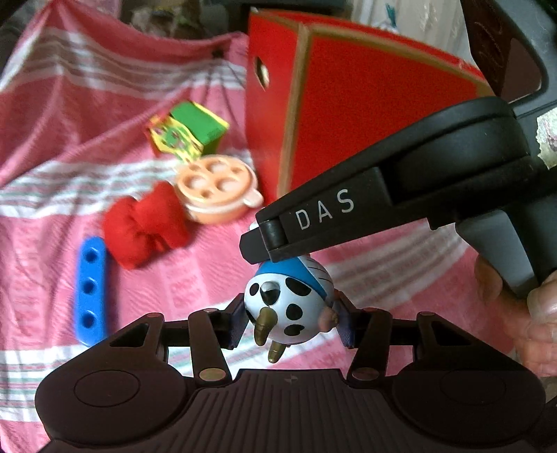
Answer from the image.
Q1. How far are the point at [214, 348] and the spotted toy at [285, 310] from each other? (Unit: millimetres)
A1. 51 mm

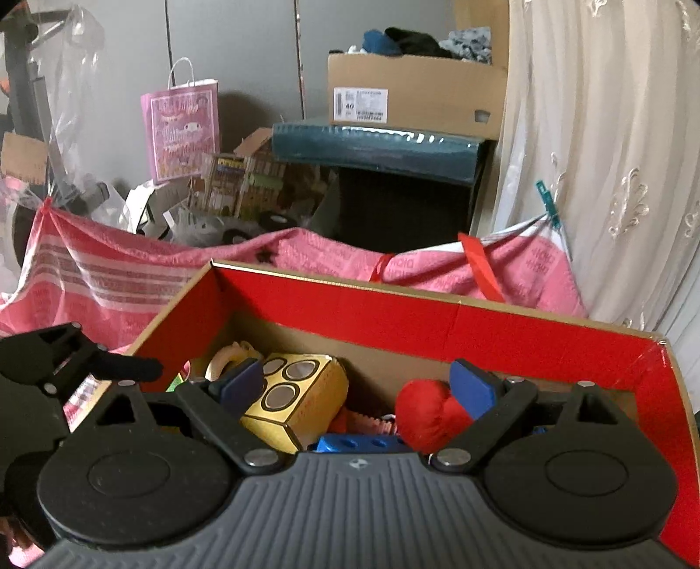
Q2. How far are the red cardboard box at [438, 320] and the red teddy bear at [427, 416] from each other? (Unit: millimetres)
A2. 103 mm

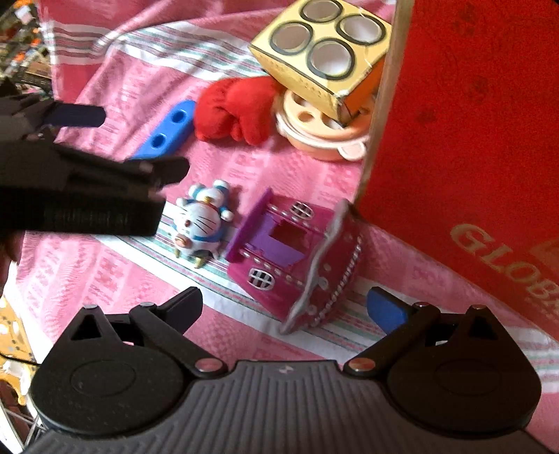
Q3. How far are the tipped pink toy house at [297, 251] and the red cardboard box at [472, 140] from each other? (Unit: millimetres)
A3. 157 mm

